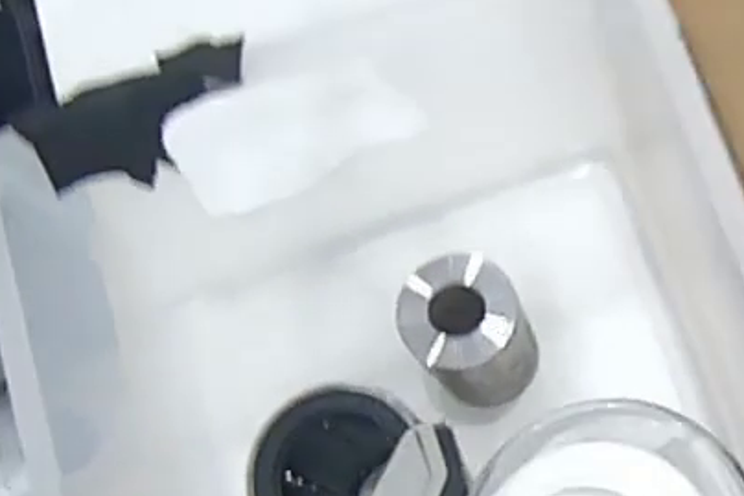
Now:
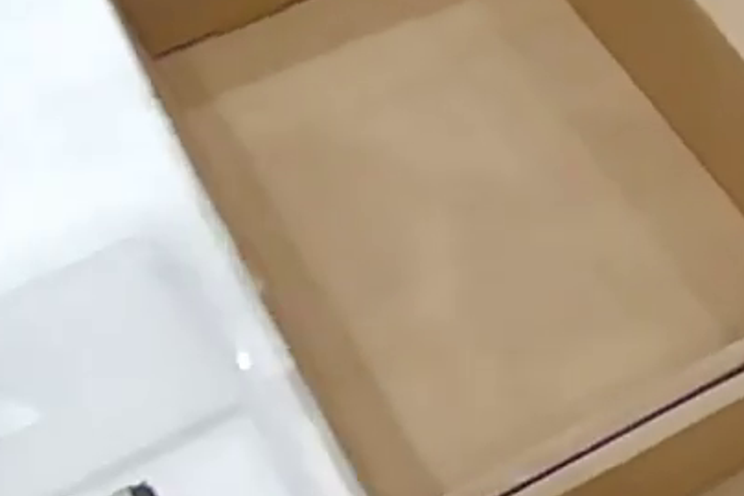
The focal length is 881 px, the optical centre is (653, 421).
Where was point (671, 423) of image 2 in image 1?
out of view
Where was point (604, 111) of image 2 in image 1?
out of view
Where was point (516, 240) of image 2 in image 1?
out of view
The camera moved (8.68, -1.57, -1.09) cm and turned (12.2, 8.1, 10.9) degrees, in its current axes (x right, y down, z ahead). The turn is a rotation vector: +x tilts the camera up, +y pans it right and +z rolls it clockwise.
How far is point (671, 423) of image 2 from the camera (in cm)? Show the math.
Match in image 1: out of view, so can't triangulate
Depth by eye ≈ 28.6 cm
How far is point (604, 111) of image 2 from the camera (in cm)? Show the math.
Match in image 1: out of view, so can't triangulate
Depth by eye ≈ 42.3 cm
